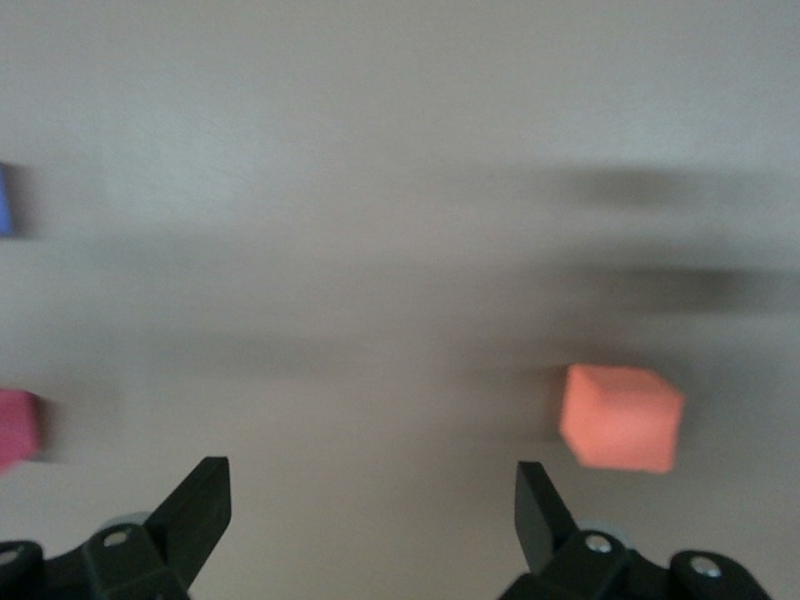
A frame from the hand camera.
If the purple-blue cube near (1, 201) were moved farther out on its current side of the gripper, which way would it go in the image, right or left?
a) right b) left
b
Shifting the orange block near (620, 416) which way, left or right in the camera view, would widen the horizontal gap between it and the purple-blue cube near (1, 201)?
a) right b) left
a
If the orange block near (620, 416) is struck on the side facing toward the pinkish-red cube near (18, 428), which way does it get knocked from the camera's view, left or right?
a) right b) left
a
